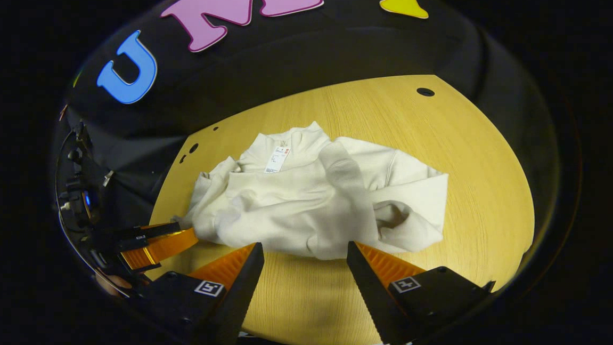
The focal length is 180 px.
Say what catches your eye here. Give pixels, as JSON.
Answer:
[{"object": "chest", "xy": [343, 188]}]

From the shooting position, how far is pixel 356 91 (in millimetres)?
452

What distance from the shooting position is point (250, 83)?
451 millimetres

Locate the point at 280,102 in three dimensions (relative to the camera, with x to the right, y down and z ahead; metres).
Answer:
(-0.088, -0.278, 0.547)

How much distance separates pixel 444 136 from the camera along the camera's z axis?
274 mm

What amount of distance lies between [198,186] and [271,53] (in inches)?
17.62

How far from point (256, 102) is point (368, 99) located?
376 mm

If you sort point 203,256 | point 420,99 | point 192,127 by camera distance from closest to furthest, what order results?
point 203,256
point 420,99
point 192,127

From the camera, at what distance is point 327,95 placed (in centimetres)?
48.1

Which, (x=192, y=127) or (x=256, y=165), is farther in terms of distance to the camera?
(x=192, y=127)

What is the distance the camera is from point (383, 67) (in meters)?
0.415

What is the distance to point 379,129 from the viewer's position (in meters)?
0.342

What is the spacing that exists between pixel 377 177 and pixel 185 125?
0.717 meters

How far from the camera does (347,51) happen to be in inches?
13.87

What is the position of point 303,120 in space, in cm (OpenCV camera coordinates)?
(-0.7, -15.7, 44.0)

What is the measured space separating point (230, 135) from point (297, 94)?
28.2 cm

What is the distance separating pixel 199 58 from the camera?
282 mm

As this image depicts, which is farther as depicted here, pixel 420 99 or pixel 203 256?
pixel 420 99
